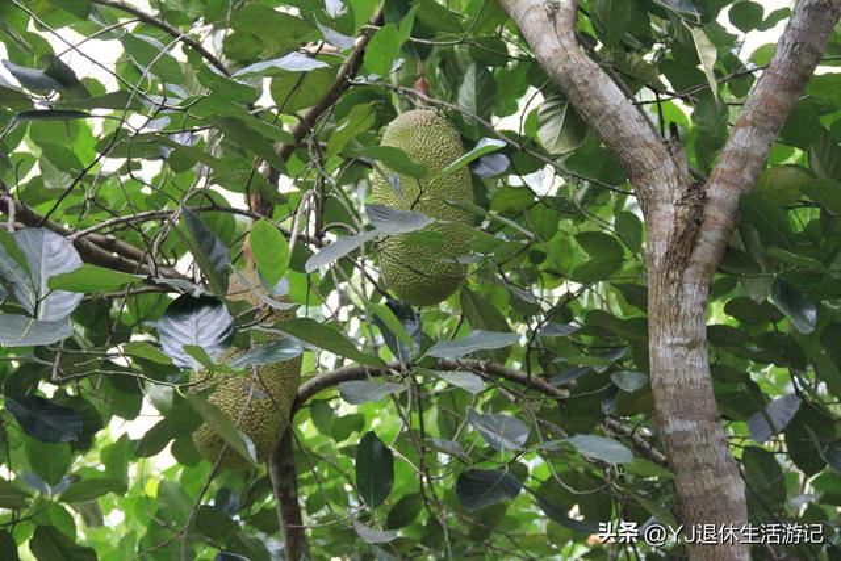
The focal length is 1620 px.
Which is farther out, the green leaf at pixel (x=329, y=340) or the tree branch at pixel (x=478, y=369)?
I think the tree branch.
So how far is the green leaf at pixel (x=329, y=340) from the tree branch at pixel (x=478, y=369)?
Straight line: 109.2 cm.
